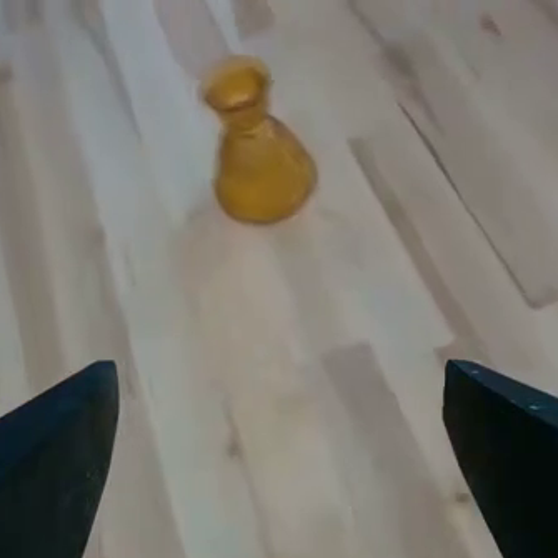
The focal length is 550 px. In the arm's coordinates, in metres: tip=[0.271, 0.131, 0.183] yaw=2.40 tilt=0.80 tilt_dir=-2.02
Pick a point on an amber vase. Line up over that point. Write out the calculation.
Amber vase: at (265, 175)
Where the gripper would land: (366, 477)
Offset right in the picture ~ -0.044 m
Offset up in the picture ~ 0.175 m
Picture right, in the arm's axes = (cos(yaw), sin(yaw)) = (cos(2.40), sin(2.40)) = (-0.737, 0.675)
Picture up, in the arm's axes = (-sin(yaw), cos(yaw)) = (-0.675, -0.737)
Move = offset right * picture right + offset up * picture up = -0.044 * (-0.737, 0.675) + 0.175 * (-0.675, -0.737) = (-0.086, -0.159) m
Target = tip + move = (0.271, 0.131) + (-0.086, -0.159) = (0.185, -0.028) m
Length of the move = sqrt((-0.086)**2 + (-0.159)**2) = 0.181 m
Lined up already (within 0.02 m)? 0.181 >= 0.02, so no
